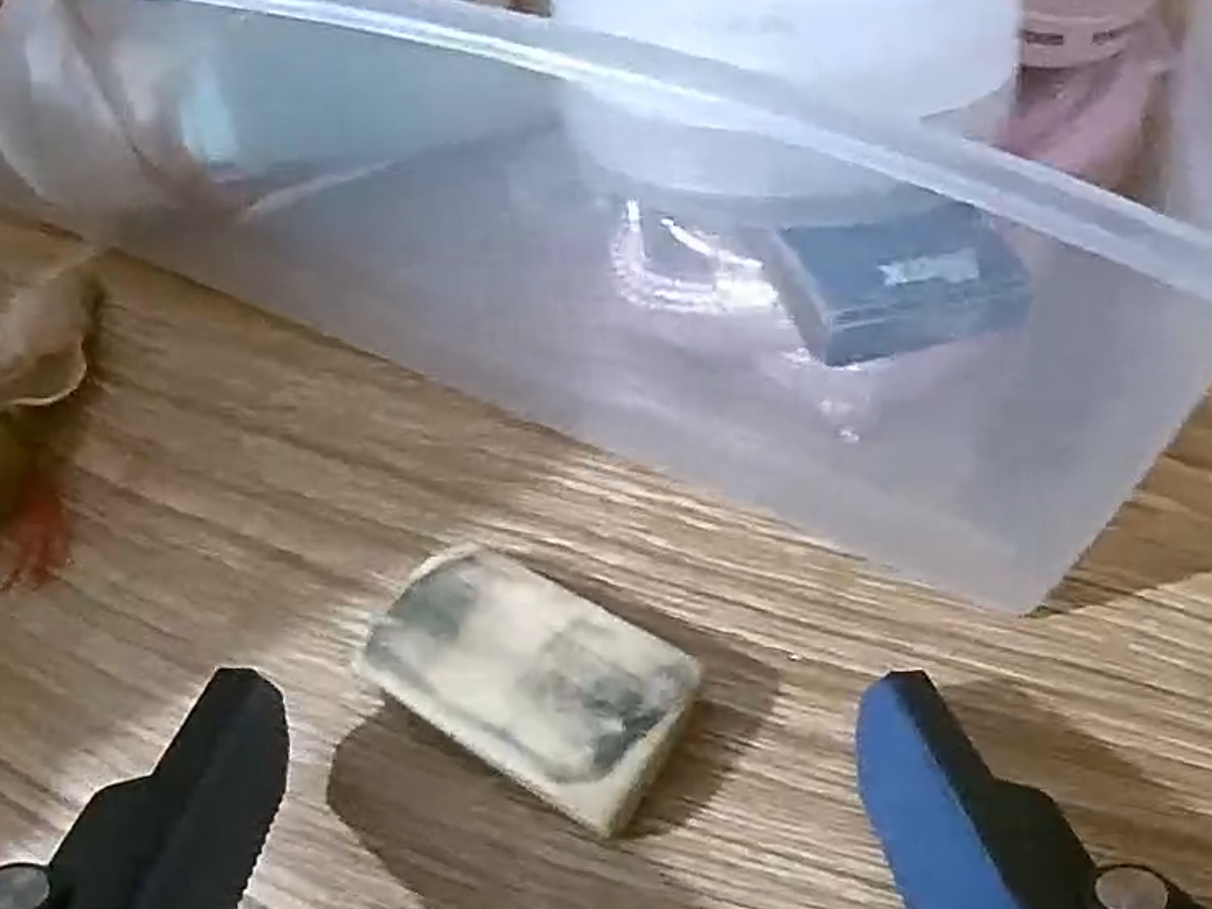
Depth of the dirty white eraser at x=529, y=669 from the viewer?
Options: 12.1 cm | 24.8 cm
12.1 cm
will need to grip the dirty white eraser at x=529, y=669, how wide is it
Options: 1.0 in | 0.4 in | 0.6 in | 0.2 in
1.0 in
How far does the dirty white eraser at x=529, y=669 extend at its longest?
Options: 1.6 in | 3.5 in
1.6 in
